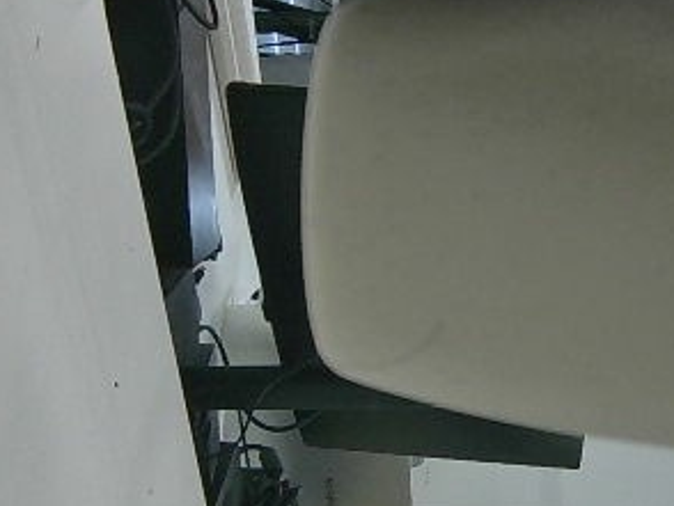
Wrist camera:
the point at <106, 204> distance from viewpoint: 57 centimeters
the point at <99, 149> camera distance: 55 centimeters
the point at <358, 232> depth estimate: 12 centimeters
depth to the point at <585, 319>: 11 centimeters
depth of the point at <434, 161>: 11 centimeters
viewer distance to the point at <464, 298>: 11 centimeters
